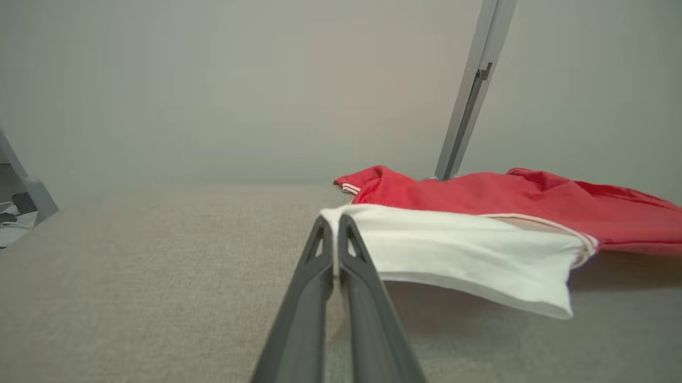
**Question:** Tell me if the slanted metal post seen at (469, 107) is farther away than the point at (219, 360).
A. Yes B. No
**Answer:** A.

